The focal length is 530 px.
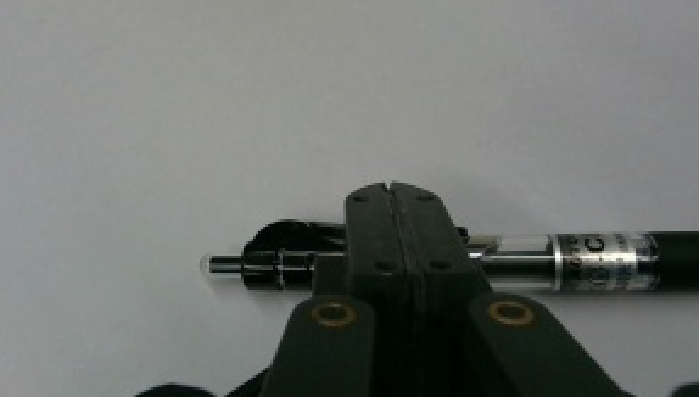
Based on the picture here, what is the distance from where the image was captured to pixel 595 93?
130mm

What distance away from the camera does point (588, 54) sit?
0.442 ft

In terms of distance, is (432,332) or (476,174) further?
(476,174)

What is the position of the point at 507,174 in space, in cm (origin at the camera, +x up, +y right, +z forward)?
(0.6, 3.7, 12.5)

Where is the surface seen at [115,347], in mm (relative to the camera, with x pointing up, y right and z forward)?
(-35, -55, 123)

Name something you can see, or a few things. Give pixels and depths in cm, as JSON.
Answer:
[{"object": "black pen", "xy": [558, 261], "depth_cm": 9.8}]

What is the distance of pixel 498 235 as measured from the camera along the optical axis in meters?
0.109

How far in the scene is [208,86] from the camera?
0.150 meters

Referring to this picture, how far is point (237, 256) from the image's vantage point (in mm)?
123

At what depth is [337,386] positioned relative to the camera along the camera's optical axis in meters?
0.059

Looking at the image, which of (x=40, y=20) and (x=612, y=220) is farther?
(x=40, y=20)

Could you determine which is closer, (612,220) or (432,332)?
(432,332)

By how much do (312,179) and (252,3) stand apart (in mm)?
64

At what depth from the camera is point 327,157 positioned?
0.442ft

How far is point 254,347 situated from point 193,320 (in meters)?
0.018

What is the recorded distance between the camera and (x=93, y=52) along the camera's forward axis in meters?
0.163

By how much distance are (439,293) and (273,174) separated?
70 millimetres

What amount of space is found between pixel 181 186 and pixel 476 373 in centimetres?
9.4
